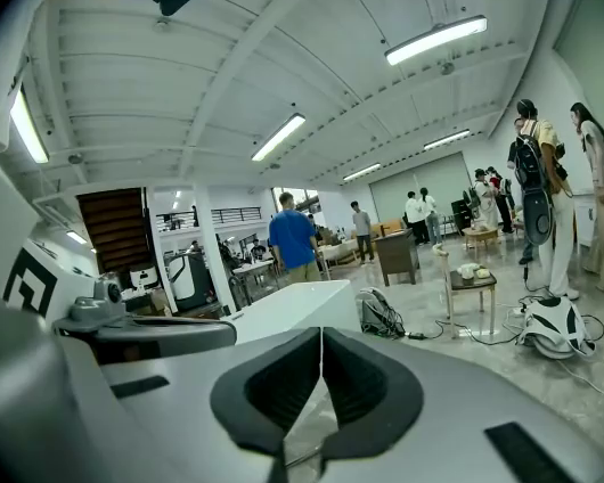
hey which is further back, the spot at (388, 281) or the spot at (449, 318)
The spot at (388, 281)

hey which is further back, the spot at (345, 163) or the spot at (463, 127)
The spot at (345, 163)

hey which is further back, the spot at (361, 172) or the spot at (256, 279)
The spot at (361, 172)

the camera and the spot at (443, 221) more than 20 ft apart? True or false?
False

